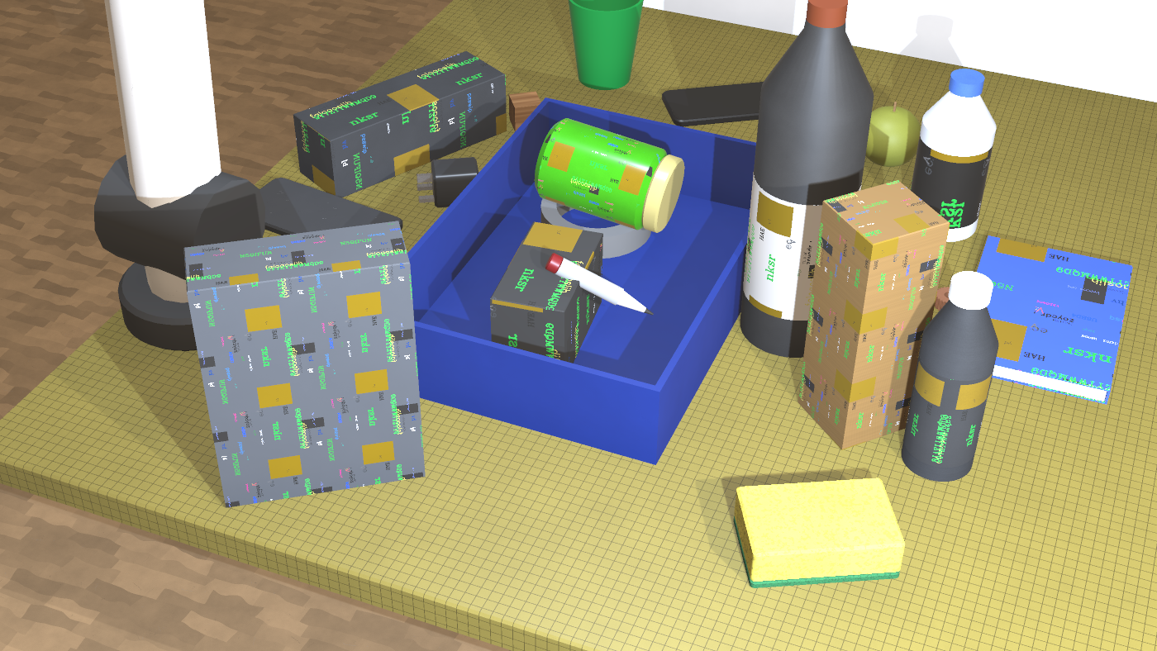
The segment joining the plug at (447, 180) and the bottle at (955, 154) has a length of 47 centimeters.
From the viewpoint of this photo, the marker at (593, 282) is 127 centimeters away.
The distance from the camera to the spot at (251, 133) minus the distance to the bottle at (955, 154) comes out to 200 centimeters.
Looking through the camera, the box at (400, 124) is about 151 centimeters away.
